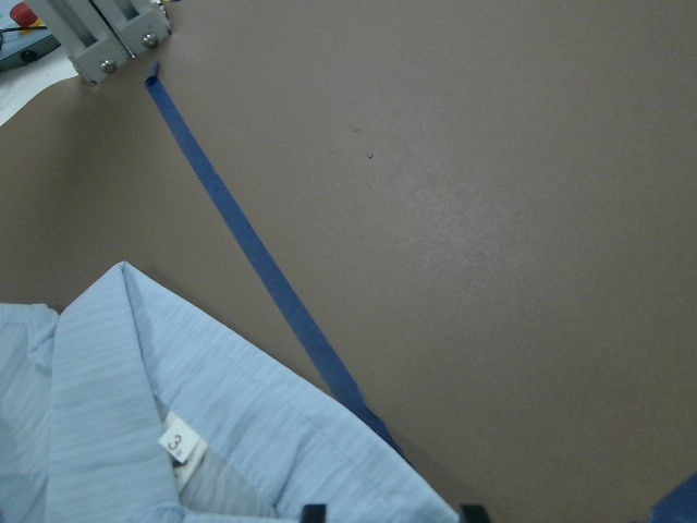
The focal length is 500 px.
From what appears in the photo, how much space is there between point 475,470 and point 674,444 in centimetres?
6.3

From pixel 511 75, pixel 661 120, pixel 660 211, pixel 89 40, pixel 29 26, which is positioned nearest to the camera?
pixel 660 211

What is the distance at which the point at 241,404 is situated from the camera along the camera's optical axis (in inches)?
8.03

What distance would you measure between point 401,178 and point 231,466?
0.147m

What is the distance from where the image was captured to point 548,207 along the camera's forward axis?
215mm

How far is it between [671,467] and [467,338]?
75 mm

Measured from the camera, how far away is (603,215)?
20.6 cm

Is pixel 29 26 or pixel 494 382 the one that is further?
pixel 29 26

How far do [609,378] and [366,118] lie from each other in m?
0.171

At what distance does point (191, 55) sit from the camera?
13.34 inches

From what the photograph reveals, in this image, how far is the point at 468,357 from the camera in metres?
0.191

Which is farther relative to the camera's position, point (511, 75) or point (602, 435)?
point (511, 75)

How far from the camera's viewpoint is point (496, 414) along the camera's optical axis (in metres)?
0.178

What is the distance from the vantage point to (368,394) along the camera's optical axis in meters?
0.194

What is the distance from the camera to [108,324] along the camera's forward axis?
0.783 feet

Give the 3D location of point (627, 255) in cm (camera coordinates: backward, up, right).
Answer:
(-19.5, 0.2, 10.8)

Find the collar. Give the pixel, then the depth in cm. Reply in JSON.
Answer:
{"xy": [219, 435], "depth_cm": 20.0}

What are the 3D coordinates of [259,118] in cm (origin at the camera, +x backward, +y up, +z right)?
(-29.2, 8.2, -5.2)
